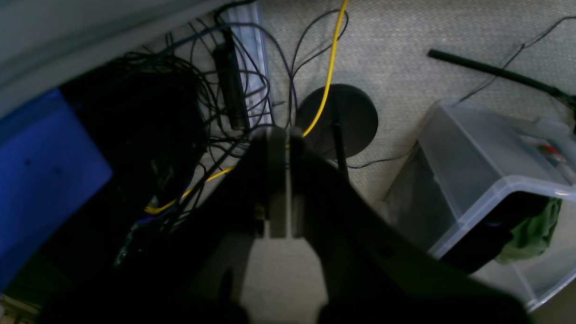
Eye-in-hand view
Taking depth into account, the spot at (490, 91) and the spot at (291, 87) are 495 millimeters apart.
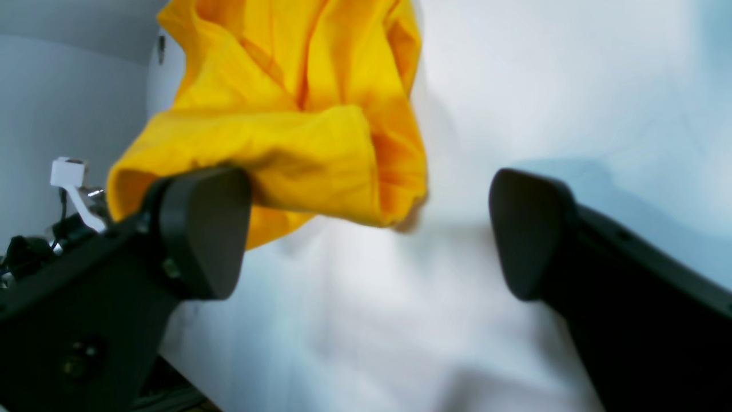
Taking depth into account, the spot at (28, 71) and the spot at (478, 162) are 1166 millimeters apart.
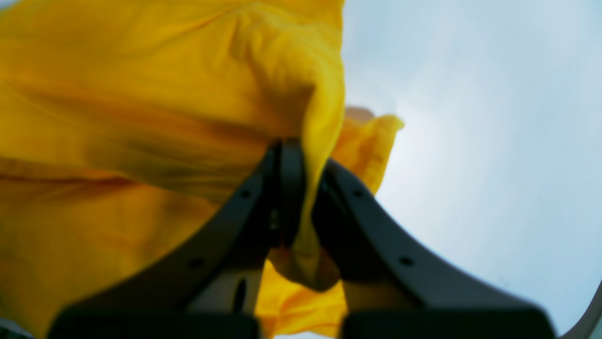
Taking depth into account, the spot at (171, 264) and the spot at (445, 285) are 59 millimeters apart.
